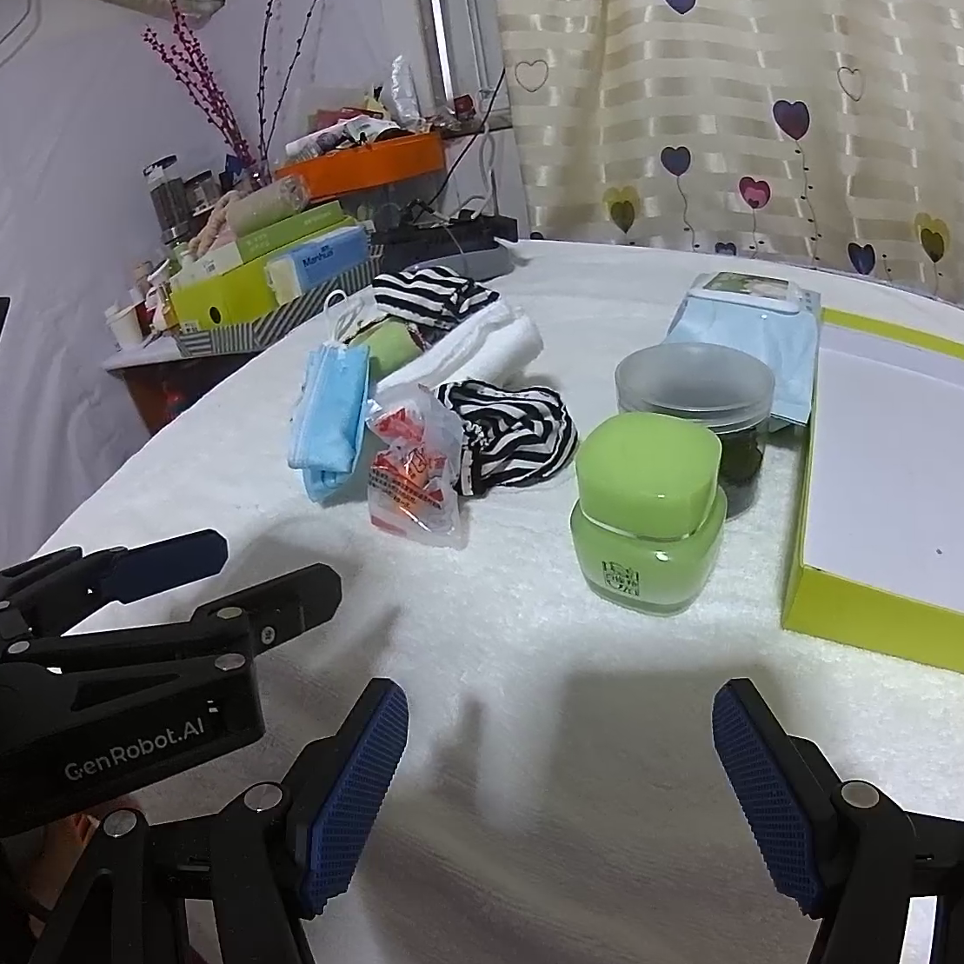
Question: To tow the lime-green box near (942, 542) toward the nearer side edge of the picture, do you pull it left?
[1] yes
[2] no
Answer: 2

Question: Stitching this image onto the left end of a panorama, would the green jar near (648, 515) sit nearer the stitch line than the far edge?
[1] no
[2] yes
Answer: 2

